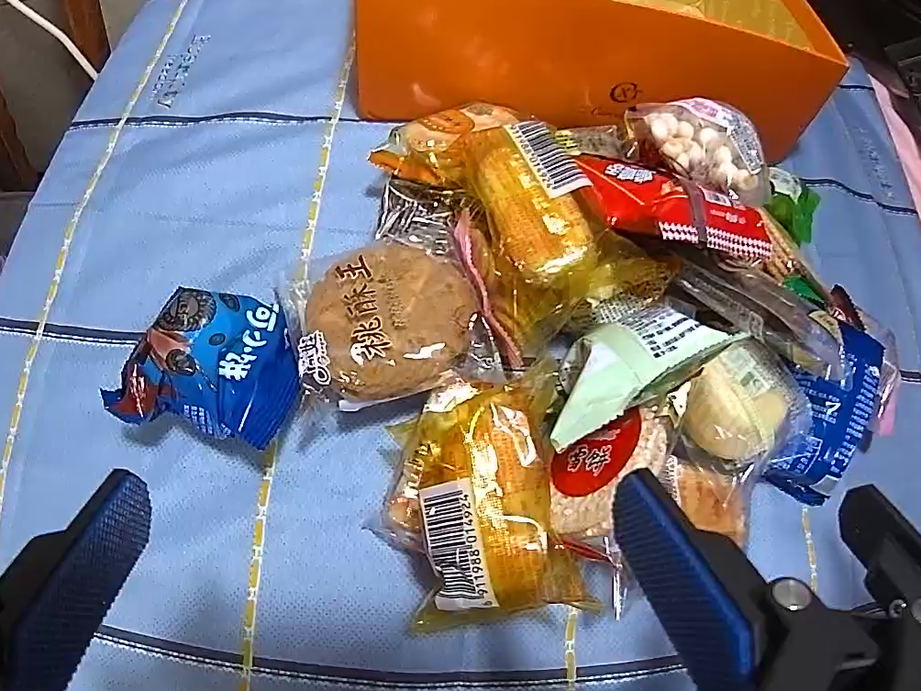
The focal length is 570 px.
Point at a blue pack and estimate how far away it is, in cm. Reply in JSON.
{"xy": [209, 371], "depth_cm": 23.6}
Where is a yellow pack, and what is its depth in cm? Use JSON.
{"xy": [489, 513], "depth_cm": 19.0}
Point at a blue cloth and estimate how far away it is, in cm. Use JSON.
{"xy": [205, 173], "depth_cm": 34.5}
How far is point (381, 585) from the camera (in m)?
0.25
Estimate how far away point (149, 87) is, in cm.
38.2
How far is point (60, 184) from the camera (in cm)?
34.4
